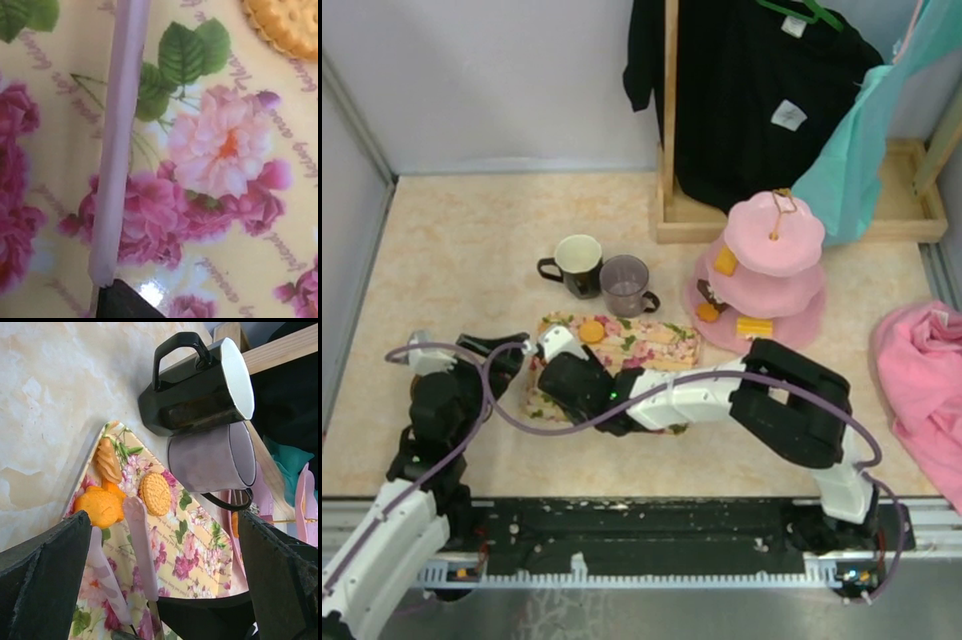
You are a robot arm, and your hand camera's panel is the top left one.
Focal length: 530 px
Taking depth into account, the flower-patterned tray at pixel x=306, y=226 and the point at x=227, y=309 are 3.5 cm apart.
From the point at x=116, y=245 to the point at x=211, y=196 it is 3.4 cm.
The camera is separated from the flower-patterned tray at pixel x=306, y=226 by 17.4 cm.
The point at x=211, y=196 is at a depth of 16.4 cm.
From the lens, the point at x=227, y=309 is about 16.6 cm away.
distance from the point at x=284, y=193 to the point at x=191, y=127 is roughly 3.5 cm
From the lens, the point at x=167, y=110 is about 16.0 cm away.
